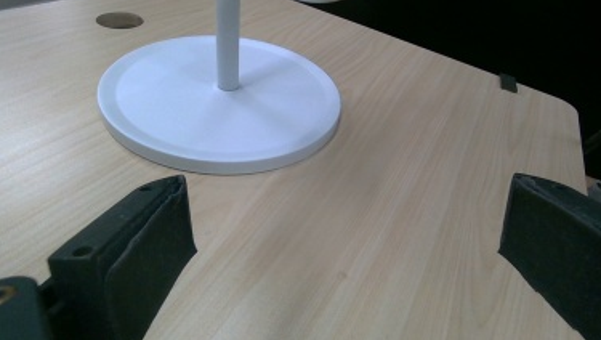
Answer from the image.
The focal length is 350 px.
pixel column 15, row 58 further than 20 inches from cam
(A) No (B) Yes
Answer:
(A)
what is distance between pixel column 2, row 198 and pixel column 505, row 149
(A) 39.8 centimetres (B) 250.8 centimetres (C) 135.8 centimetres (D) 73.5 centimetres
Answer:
(A)
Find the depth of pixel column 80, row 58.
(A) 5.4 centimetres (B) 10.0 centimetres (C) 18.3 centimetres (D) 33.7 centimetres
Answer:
(D)
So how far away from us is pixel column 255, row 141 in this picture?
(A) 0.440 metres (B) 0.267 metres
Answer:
(B)
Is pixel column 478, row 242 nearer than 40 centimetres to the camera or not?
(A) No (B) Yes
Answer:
(B)
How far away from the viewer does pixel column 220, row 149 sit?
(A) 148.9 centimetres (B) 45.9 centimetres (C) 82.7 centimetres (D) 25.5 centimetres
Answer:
(D)
